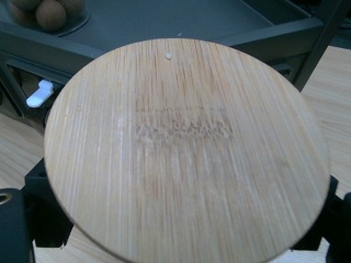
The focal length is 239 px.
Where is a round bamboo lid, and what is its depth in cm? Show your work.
Position in the image: (185, 152)
Edge pixels: (45, 150), (328, 150)
Size in the image = 328 - 45 = 283 px
Physical size ≈ 8.1 cm
Depth = focal length · physical size / size in the image = 239 · 8.1 / 283 = 6.8 cm
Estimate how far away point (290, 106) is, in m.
0.077
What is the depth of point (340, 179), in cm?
23.0
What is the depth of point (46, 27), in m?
0.182
